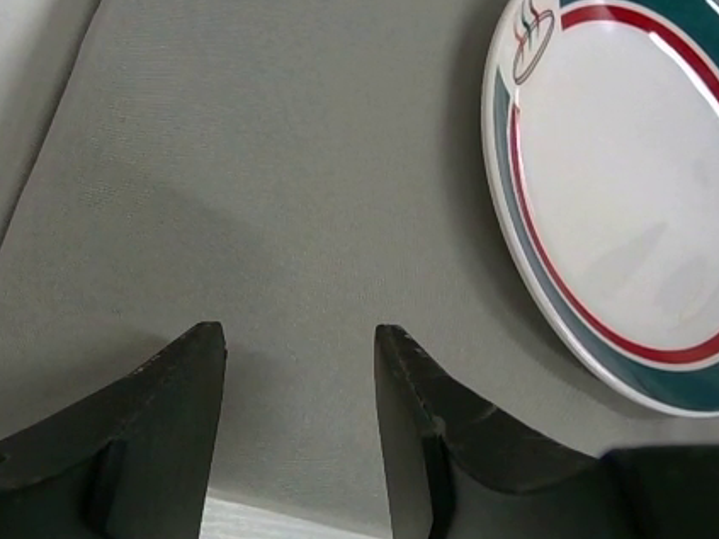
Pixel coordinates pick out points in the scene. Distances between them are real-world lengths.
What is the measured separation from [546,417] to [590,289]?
53mm

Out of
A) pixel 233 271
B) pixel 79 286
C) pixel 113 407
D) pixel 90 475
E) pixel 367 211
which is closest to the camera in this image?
pixel 90 475

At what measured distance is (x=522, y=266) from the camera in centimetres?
22.7

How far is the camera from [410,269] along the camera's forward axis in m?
0.226

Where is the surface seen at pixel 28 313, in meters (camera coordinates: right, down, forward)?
(-0.082, 0.011, 0.161)

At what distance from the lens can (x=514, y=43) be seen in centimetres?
25.2

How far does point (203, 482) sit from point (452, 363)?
12.2 centimetres

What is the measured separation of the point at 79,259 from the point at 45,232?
1.1 centimetres

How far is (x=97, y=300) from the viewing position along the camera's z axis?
0.560 ft

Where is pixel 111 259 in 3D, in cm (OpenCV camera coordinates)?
(-6.6, -0.3, 17.4)

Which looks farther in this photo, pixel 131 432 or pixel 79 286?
pixel 79 286

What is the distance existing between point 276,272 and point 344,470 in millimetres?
64

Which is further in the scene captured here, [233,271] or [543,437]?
[233,271]

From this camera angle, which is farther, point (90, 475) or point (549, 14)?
point (549, 14)

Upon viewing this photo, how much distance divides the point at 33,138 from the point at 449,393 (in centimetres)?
12.9

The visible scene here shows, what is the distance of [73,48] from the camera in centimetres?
17.7

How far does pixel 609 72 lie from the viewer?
0.294 meters

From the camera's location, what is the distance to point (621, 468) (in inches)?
1.48

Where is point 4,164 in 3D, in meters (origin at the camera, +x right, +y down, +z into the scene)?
(-0.090, -0.027, 0.163)

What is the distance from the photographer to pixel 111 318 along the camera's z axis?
0.564 ft

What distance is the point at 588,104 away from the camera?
0.285 meters

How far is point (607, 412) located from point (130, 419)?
228 millimetres

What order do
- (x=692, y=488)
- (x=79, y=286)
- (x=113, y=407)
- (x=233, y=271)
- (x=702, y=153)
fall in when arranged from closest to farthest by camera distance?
(x=692, y=488) < (x=113, y=407) < (x=79, y=286) < (x=233, y=271) < (x=702, y=153)
